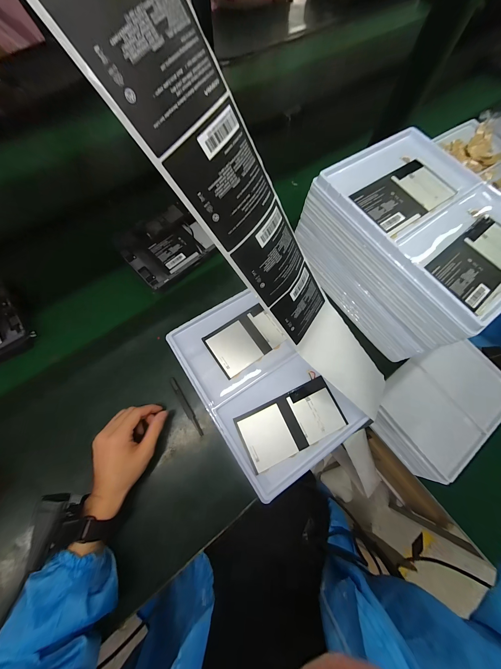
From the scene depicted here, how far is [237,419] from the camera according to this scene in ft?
1.291

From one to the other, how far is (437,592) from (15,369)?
1331 millimetres

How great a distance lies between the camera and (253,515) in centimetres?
50.5

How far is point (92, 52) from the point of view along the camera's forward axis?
126mm

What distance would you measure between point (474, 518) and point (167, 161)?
1066 mm

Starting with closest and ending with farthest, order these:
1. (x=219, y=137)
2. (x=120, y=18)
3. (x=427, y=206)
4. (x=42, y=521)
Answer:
(x=120, y=18)
(x=219, y=137)
(x=42, y=521)
(x=427, y=206)

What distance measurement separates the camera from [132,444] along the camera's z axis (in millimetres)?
341

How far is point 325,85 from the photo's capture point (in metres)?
0.733

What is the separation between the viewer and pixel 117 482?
1.057ft

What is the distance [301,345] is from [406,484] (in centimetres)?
83.6

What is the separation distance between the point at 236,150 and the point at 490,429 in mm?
769

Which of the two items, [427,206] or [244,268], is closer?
[244,268]

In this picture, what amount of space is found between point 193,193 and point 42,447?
49.6 centimetres

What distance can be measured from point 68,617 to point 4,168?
3.697 ft

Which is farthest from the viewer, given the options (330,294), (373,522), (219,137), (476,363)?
(373,522)

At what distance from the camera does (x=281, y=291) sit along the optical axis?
0.268 m

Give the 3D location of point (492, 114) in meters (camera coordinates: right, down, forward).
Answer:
(0.702, -0.638, 0.679)

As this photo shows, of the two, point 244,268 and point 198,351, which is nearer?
point 244,268

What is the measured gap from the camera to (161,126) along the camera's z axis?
15.2 cm

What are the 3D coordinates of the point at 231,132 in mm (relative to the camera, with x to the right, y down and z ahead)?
(-14, -154, 179)

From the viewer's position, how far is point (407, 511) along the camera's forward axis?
3.068 ft

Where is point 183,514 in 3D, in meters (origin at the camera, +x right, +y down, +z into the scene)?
(-0.106, 0.283, 0.369)

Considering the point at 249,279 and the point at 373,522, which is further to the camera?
the point at 373,522
